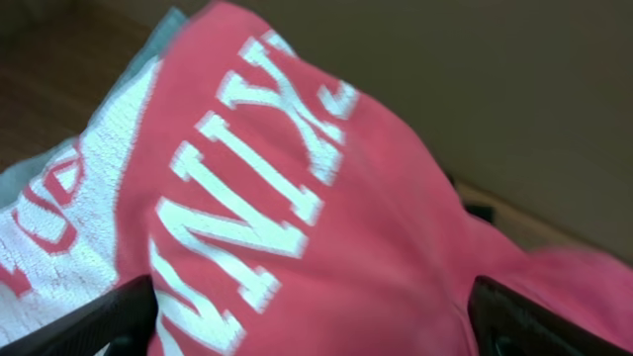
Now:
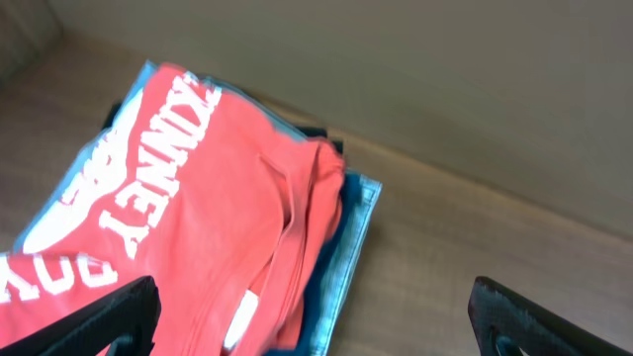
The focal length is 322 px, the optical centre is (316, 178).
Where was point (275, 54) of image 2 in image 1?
[397, 41]
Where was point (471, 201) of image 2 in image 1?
out of view
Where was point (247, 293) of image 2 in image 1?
out of view
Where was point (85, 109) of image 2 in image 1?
[75, 101]
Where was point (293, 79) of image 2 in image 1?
[414, 89]
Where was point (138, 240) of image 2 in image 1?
out of view
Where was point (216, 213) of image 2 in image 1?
out of view
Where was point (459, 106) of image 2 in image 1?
out of view
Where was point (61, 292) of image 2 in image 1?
out of view
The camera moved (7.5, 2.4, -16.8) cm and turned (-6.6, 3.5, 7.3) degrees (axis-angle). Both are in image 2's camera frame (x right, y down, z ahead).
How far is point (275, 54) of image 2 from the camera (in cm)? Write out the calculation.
Same point in image 1: (397, 41)
Lens distortion: small
Without the rotation = (397, 41) rotated by (6.6, -3.5, -7.3) degrees = (359, -12)
Disparity in x = 359 − 275 = 84 px
Pixels from centre = 359 − 316 = 43 px
Depth = (focal length × move right − pixels from centre × move ahead) / disparity = (322 × 7.5 − 43 × (-16.8)) / 84 = (2415 − (-722.4)) / 84 = 3137.4 / 84 = 37.4 cm
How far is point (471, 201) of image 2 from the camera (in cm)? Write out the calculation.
Same point in image 1: out of view, so can't triangulate
Estimated depth ≈ 42.3 cm
